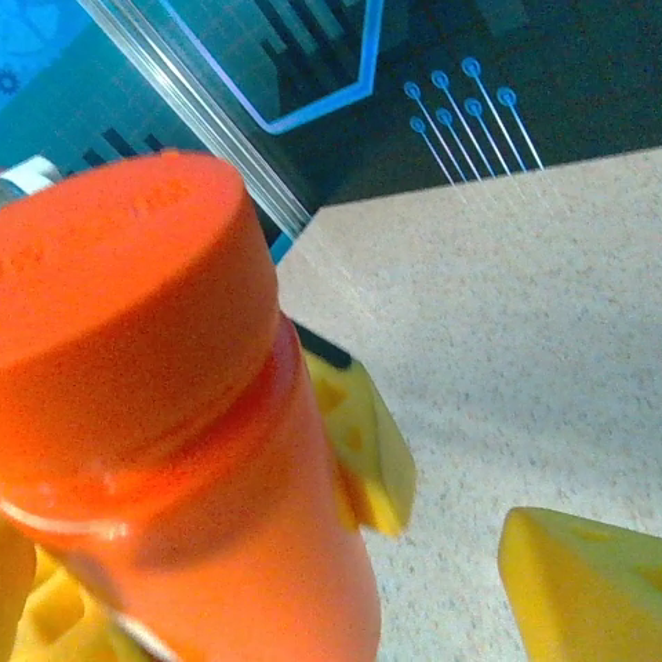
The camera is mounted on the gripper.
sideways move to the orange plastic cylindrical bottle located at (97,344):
1.7 cm left.
